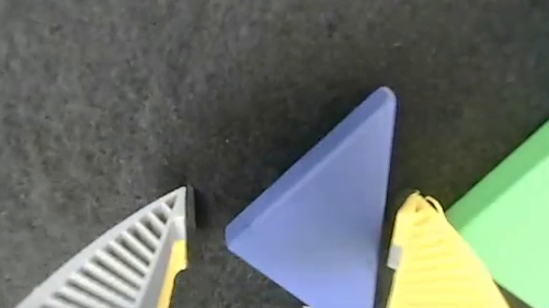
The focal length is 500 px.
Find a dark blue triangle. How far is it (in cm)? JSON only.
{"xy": [327, 238], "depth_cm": 10.7}
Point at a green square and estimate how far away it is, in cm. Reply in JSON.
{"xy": [524, 221], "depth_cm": 10.0}
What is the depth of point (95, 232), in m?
0.115
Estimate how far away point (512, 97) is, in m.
0.098
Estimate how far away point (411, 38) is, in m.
0.093
